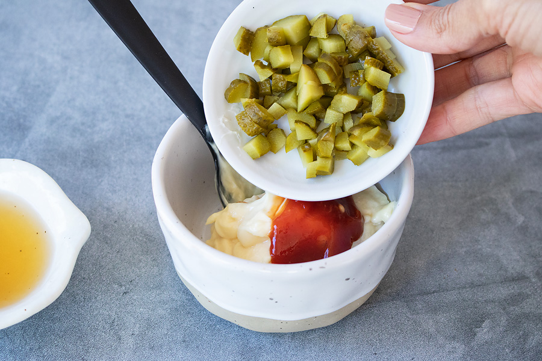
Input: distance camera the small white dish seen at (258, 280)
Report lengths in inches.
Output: About 12.5 inches.
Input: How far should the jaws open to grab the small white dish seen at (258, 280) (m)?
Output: About 0.103 meters.
